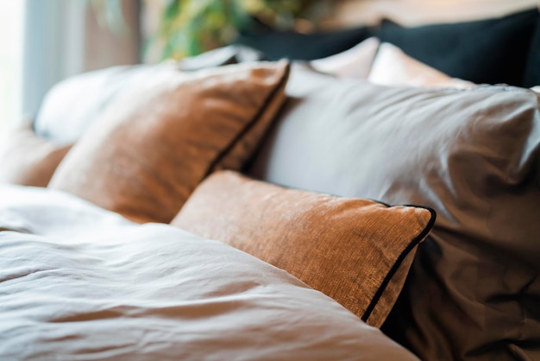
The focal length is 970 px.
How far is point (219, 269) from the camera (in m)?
1.717
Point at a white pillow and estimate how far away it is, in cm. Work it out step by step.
Position in the image: (408, 71)
Endpoints: (373, 62), (474, 85)
Apparent size = √((474 − 373)² + (85 − 62)²) = 104 px
Physical size ≈ 27.9 cm
Distance = focal length × physical size / apparent size = 970 × 27.9 / 104 = 260.2 cm
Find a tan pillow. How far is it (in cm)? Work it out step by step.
Position in the image: (314, 236)
Endpoints: (190, 199), (410, 264)
Apparent size = √((410 − 190)² + (264 − 199)²) = 229 px
Physical size ≈ 45.0 cm
Distance = focal length × physical size / apparent size = 970 × 45.0 / 229 = 190.6 cm
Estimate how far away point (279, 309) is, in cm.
158.7
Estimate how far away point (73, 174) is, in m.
2.790
